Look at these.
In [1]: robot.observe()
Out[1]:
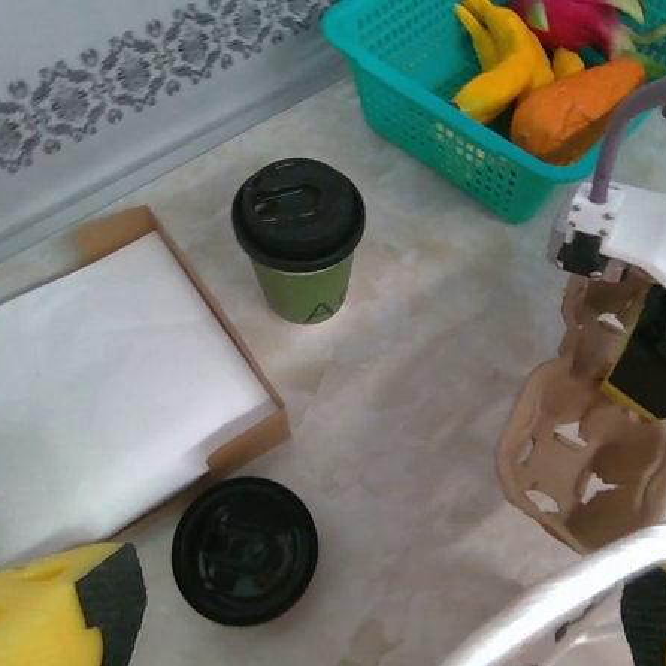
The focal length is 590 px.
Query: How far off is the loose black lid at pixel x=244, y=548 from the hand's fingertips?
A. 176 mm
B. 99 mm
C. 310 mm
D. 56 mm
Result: C
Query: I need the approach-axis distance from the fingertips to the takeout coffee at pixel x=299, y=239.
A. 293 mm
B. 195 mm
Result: A
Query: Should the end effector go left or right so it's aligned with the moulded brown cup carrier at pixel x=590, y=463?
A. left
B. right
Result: B
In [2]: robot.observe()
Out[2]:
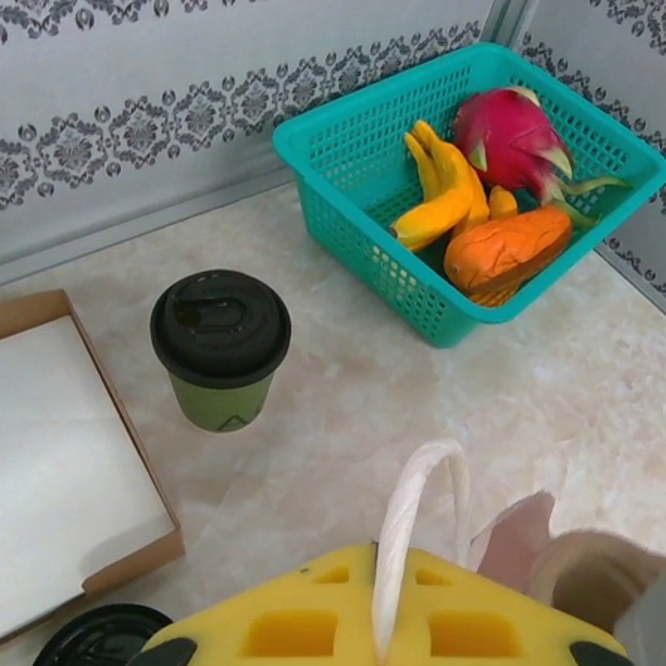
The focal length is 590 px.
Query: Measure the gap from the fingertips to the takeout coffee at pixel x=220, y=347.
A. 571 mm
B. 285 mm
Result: B
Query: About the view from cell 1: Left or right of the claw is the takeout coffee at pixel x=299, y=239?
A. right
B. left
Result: B
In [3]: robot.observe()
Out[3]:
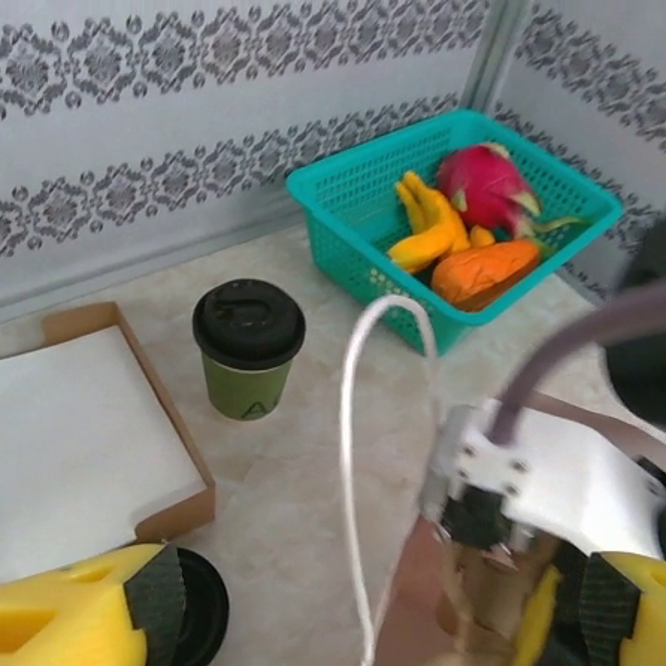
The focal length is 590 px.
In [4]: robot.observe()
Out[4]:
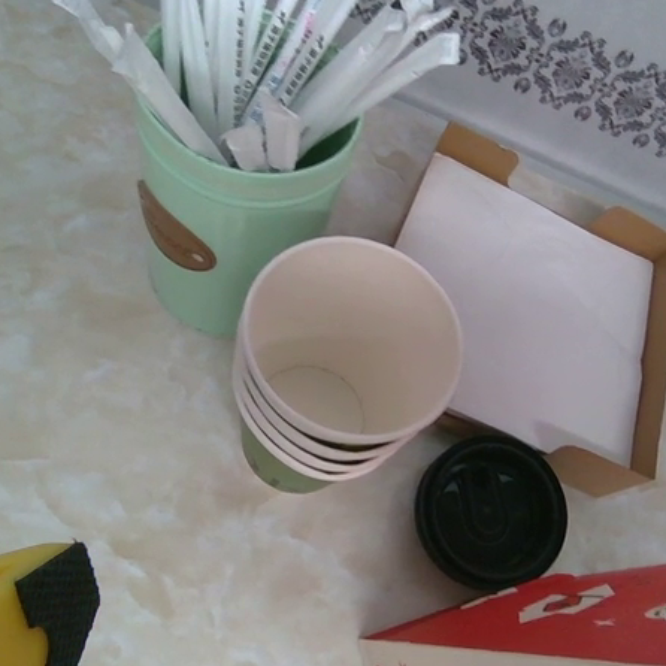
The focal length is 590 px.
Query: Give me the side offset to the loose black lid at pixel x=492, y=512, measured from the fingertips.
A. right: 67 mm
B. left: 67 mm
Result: A
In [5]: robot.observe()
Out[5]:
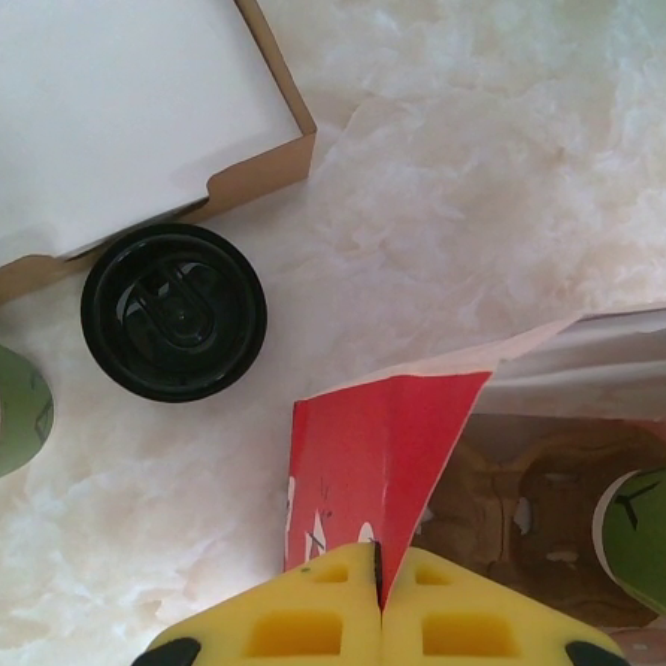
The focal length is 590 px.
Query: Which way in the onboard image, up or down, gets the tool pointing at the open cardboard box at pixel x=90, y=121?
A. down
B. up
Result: B
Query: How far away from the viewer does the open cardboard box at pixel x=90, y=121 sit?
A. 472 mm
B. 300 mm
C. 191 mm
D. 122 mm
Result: B
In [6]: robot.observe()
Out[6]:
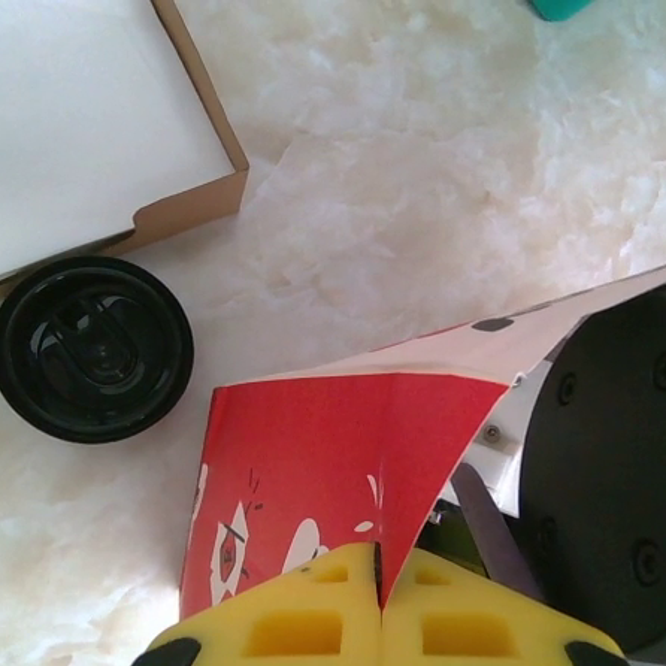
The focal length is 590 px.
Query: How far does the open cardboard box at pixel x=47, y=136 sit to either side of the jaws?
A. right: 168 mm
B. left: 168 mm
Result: B
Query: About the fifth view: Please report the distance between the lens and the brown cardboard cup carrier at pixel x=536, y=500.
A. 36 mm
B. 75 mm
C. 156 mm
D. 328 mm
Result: D
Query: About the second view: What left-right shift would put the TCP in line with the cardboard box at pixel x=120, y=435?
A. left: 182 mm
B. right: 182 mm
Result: A
